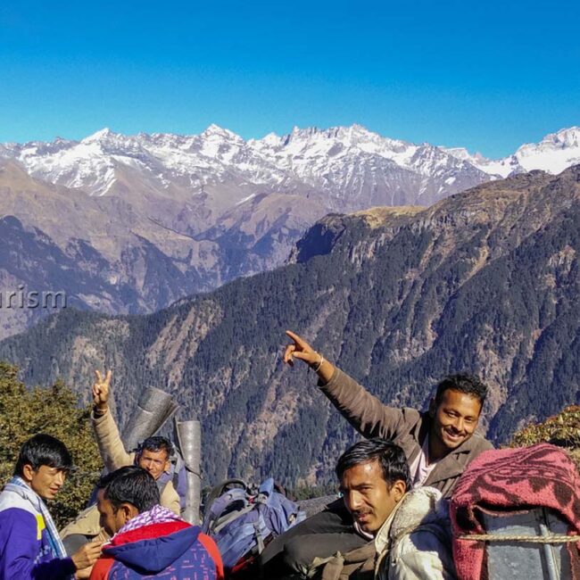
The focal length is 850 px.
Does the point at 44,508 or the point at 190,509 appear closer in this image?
the point at 44,508

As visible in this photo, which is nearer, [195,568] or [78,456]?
[195,568]

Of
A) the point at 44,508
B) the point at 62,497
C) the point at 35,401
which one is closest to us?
the point at 44,508

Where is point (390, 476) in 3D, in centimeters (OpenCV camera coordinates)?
(65, 121, 552)

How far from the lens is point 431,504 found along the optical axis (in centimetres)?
507

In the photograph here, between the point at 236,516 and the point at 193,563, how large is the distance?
2.40 m

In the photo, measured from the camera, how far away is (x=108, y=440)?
9.23 meters

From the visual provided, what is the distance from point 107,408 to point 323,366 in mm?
3248

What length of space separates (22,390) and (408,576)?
35567mm

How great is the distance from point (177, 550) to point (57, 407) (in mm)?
33393

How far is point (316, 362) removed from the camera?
23.0 ft

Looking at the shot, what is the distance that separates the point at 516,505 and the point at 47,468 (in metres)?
4.27

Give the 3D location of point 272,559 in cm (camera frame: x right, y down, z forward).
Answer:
(-13, 196, 620)

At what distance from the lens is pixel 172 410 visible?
465 inches

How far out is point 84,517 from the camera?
8594 millimetres

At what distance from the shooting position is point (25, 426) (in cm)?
3108

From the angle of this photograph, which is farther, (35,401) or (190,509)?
(35,401)

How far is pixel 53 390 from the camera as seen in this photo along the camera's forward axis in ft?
133

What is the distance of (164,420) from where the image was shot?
38.3 feet

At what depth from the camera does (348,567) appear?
209 inches

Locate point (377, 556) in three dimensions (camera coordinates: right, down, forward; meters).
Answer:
(0.53, 1.62, 5.20)

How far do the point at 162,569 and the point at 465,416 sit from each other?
2.43m

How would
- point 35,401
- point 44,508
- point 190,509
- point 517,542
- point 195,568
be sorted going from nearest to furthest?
1. point 517,542
2. point 195,568
3. point 44,508
4. point 190,509
5. point 35,401
